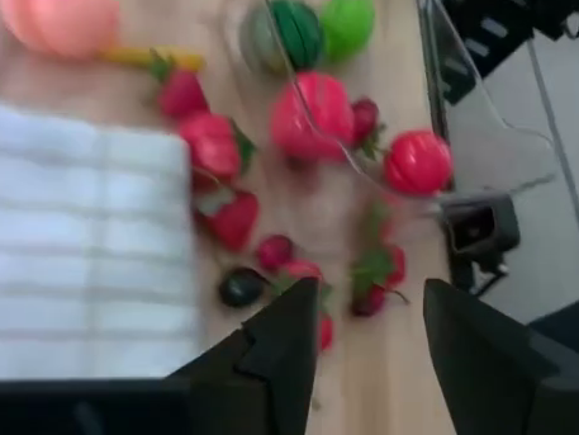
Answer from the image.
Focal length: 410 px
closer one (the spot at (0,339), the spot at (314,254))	spot at (0,339)
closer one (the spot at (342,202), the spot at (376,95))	spot at (342,202)
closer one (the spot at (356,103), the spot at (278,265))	spot at (278,265)
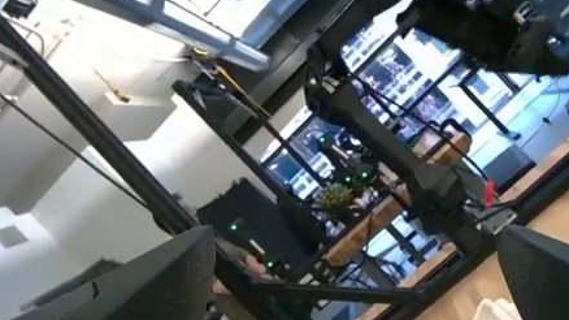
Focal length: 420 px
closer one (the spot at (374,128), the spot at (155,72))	spot at (374,128)
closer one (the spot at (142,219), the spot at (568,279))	spot at (568,279)
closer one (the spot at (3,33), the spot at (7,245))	spot at (3,33)
